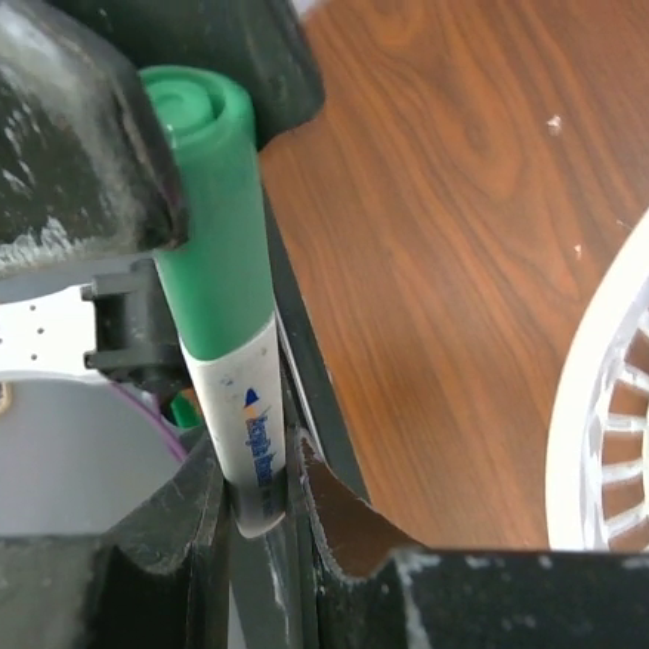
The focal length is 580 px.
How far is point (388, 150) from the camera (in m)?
0.449
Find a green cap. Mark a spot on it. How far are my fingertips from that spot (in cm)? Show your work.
Where the fingertips would meet: at (258, 433), depth ~ 14.9 cm
Green cap: at (215, 280), depth ~ 6.3 cm
Forward = object depth - fingertip depth = 6.3 - 14.9 = -8.6 cm
Right of the fingertips ~ -0.4 cm
Down from the fingertips ~ -2.7 cm
Distance = sqrt(forward**2 + right**2 + down**2) = sqrt((-8.6)**2 + (-0.4)**2 + (-2.7)**2) = 9.0 cm
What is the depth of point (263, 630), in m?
0.469
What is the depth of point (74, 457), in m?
0.633
